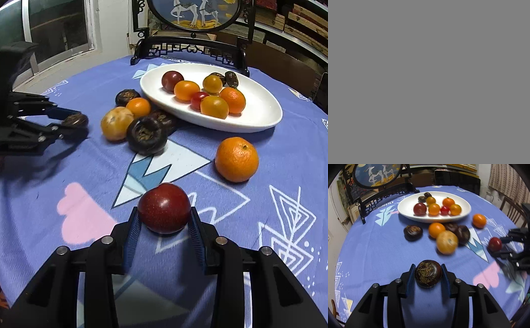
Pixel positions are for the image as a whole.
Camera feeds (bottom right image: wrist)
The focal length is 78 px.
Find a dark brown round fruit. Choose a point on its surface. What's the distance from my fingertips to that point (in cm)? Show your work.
Where the fingertips would meet: pixel (427, 267), depth ≈ 13.1 cm
Dark brown round fruit: pixel (428, 275), depth ≈ 9.6 cm
Forward = object depth - fingertip depth = 9.6 - 13.1 = -3.5 cm
Right of the fingertips ≈ 0.1 cm
Down from the fingertips ≈ 0.2 cm
Straight-line distance = √(forward² + right² + down²) = √((-3.5)² + 0.1² + 0.2²) = 3.5 cm
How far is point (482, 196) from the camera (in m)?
0.980
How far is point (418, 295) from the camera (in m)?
0.106
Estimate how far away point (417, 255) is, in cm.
15.0
